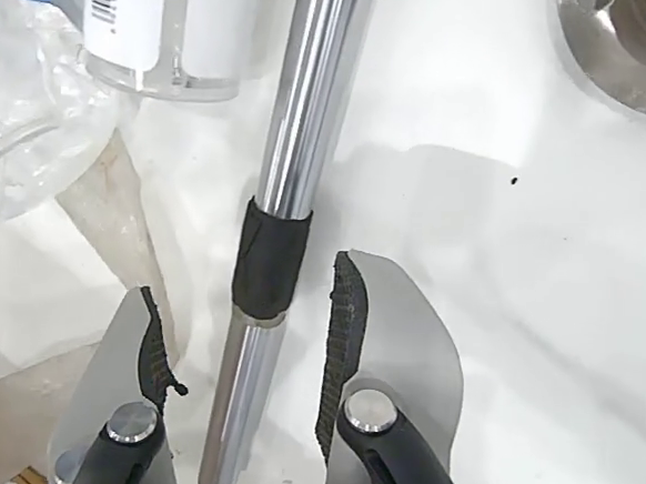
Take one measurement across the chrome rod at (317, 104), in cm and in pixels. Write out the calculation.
True size ≈ 1.7 cm
Endpoints: (276, 95), (342, 110)
Size in the image = √((342 - 276)² + (110 - 95)²) = 68 px
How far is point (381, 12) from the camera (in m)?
0.126
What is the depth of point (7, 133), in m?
0.138
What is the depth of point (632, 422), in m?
0.138
